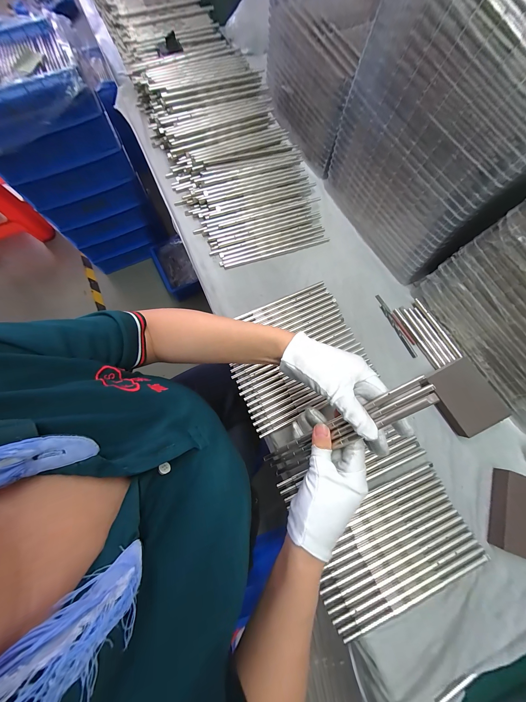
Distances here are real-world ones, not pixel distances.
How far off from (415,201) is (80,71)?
1.082m

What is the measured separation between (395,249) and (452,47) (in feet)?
0.744

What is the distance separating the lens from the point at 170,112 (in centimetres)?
49.2

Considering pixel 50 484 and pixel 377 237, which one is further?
pixel 377 237

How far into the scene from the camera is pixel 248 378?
38.0 cm

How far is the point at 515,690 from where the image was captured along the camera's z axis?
266 millimetres

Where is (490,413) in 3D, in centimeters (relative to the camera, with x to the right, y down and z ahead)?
(33.1, 9.0, 34.2)

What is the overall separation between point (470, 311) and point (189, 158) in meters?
0.589

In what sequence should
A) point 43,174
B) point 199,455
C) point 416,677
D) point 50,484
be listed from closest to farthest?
point 50,484 → point 199,455 → point 416,677 → point 43,174

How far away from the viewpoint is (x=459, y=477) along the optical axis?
336 mm

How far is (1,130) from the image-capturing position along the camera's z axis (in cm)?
70.0

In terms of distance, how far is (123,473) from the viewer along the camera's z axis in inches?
6.52

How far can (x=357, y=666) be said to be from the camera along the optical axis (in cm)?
32.2

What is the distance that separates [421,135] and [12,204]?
181.0 cm

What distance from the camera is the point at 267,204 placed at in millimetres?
472

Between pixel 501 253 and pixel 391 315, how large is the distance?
0.154 meters

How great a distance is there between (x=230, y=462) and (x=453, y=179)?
0.445 meters

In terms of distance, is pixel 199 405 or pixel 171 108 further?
pixel 171 108

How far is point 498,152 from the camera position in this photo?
26.0cm

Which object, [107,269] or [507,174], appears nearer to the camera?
[507,174]

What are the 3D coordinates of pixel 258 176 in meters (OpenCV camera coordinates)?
(-0.009, -0.351, 0.475)

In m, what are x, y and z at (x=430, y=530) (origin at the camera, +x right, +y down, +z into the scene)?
(0.222, 0.239, 0.313)

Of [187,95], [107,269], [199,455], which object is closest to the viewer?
[199,455]
